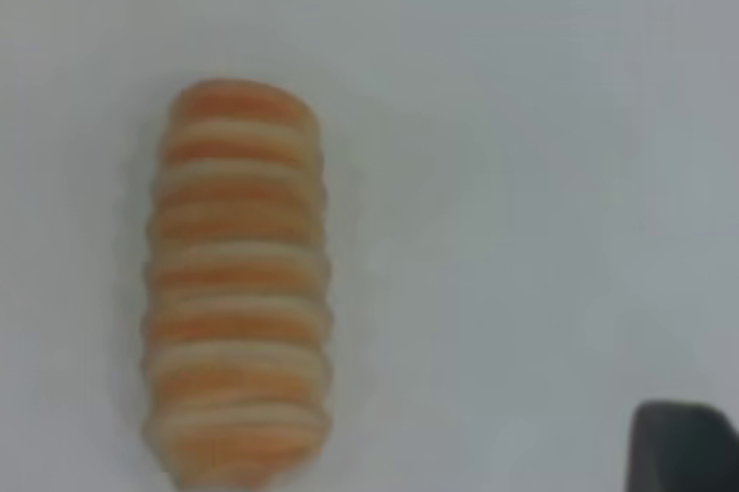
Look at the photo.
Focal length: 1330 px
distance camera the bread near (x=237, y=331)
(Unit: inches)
17 inches from the camera.
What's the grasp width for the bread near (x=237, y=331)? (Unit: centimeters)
I'd put it at 6 centimeters.
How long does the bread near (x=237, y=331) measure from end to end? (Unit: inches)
close to 5 inches
